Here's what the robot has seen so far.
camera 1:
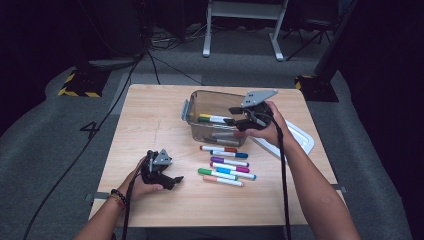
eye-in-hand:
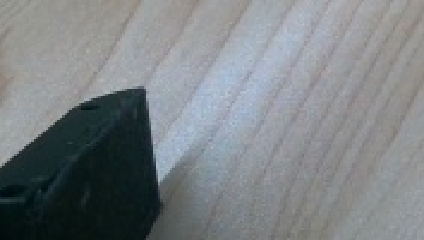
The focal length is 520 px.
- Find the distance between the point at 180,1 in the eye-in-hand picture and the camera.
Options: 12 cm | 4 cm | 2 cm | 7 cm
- 12 cm
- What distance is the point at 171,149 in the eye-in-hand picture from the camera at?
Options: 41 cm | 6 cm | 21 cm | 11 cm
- 11 cm
